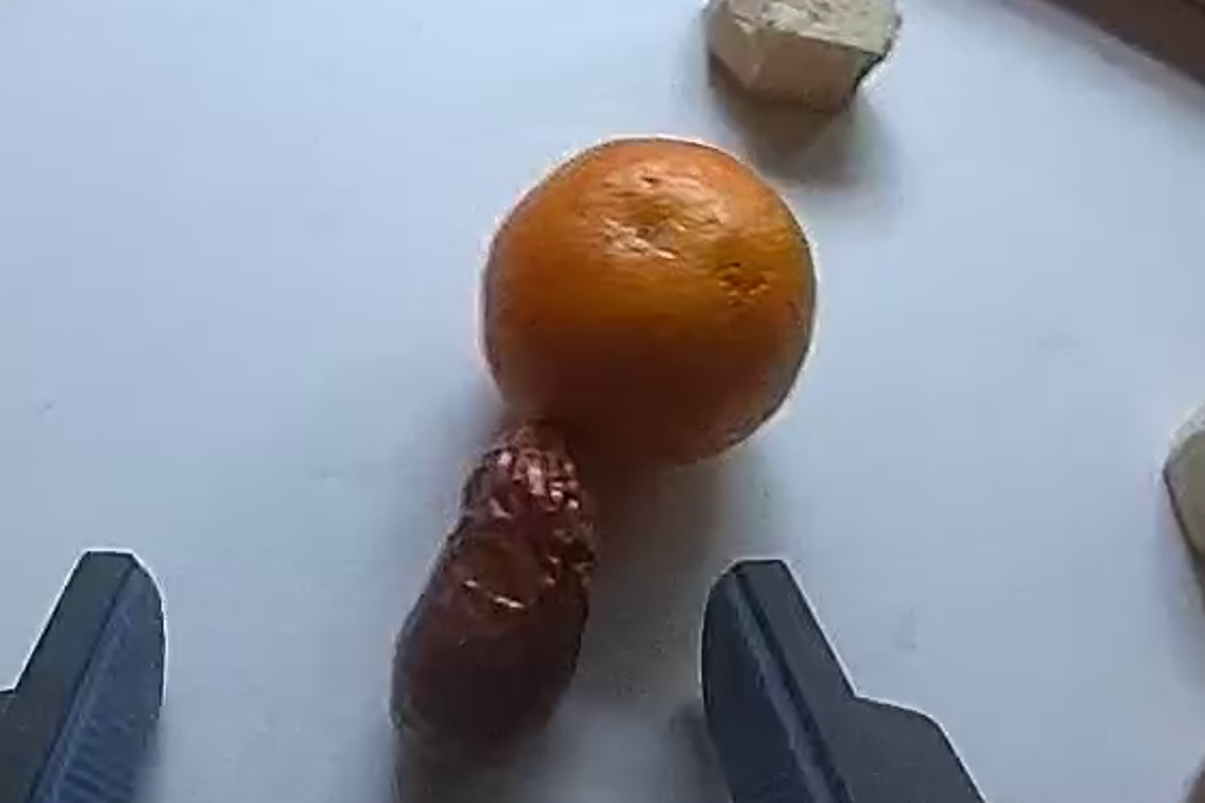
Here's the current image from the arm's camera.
1. Does the red date need to move down or up in the image so that it reaches the orange at x=646, y=300?
Up
2. Is the red date under 3 centimetres across? Return a boolean.
True
